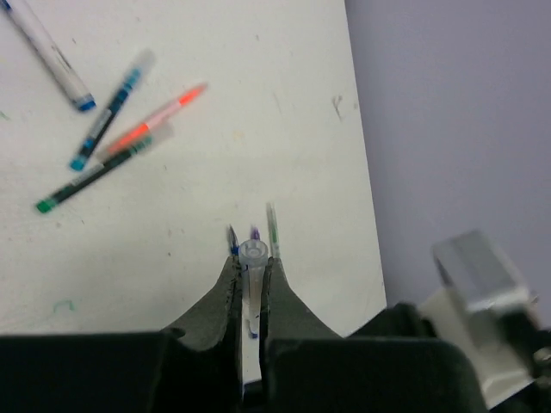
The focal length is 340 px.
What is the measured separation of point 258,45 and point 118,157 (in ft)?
0.89

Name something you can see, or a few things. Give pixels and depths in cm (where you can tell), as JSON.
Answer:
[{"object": "small clear pen cap", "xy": [253, 268]}, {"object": "blue pen", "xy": [110, 112], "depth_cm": 29.1}, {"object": "orange-red pen", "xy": [157, 116], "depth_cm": 32.9}, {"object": "blue cap", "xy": [53, 58], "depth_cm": 26.0}, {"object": "green pen", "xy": [90, 176], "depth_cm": 27.4}]

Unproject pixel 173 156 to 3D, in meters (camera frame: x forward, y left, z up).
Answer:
(0.344, 0.110, 0.054)

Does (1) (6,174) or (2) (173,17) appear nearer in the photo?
(1) (6,174)

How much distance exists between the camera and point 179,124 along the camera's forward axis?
35.2 centimetres

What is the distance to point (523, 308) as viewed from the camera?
0.415 ft

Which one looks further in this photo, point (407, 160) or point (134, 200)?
point (407, 160)

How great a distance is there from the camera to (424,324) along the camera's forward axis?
0.18 meters

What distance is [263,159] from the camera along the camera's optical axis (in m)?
0.45

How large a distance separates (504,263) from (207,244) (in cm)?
28.7

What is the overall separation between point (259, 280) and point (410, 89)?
658 millimetres

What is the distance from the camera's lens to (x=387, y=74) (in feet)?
2.24

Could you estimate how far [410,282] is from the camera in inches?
27.69

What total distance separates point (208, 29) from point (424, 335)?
1.279 feet

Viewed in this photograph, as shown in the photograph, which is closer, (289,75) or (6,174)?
(6,174)

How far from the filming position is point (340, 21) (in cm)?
65.4

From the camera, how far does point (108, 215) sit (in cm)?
28.9

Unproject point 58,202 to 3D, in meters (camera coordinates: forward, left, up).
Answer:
(0.256, 0.171, 0.005)
